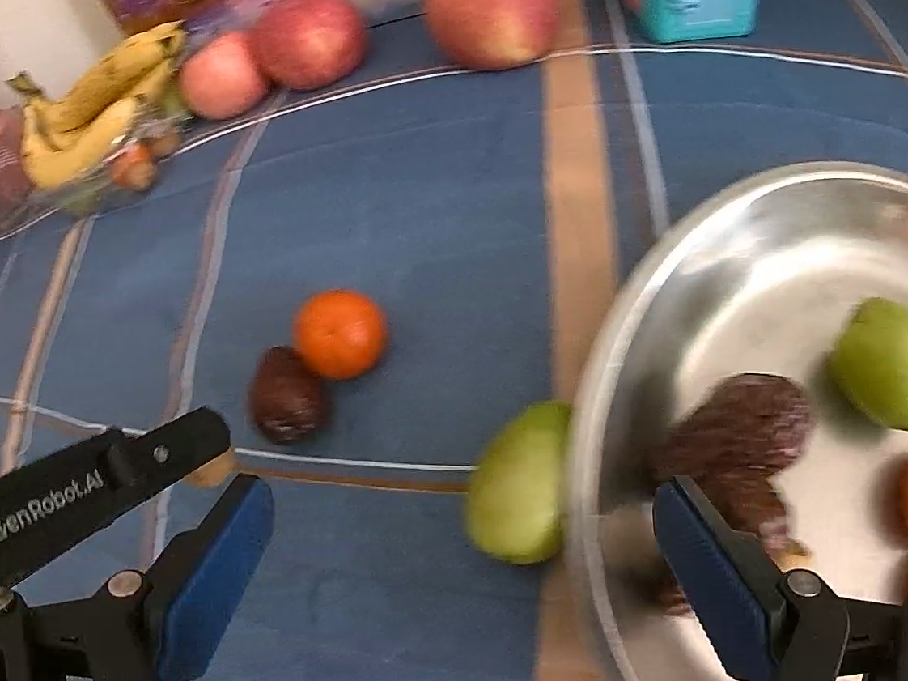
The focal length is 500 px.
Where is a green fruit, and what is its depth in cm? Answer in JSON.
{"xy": [519, 483], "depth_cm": 13.9}
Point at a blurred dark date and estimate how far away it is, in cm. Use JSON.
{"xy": [746, 427], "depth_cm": 12.9}
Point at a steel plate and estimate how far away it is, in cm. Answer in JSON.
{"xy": [770, 240], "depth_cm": 15.8}
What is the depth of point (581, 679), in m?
0.14
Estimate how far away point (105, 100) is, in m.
0.29
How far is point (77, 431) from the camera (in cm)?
25.4
